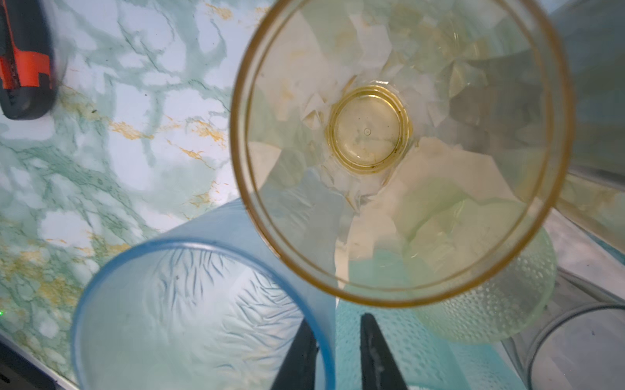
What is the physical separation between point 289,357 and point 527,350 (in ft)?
0.468

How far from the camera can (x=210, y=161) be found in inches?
8.71

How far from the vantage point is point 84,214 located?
0.251 metres

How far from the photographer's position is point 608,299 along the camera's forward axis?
0.122 metres

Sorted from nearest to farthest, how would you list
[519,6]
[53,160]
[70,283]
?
[519,6] < [53,160] < [70,283]

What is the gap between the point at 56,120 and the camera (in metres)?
0.233

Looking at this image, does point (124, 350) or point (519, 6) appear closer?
point (519, 6)

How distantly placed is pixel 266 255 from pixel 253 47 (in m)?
0.053

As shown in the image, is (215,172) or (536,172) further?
(215,172)

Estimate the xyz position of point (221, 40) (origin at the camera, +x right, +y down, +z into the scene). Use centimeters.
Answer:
(-6.7, -11.0, 19.7)

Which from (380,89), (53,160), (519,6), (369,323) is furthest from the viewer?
(53,160)

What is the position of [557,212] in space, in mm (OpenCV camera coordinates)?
(181, 12, 178)

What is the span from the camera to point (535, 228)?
61 mm

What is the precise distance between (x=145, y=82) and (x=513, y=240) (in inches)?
10.00

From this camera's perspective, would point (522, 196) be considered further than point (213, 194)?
No

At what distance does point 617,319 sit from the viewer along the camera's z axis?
0.122m

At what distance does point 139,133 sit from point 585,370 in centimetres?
33.5

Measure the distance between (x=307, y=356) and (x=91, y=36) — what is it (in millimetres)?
268

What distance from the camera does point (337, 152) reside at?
0.201m

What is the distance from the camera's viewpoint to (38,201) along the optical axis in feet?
0.835

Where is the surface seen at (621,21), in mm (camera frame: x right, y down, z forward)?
(79, -42, 57)

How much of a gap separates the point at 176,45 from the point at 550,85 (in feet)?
0.763

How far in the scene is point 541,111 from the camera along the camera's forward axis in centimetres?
5.8
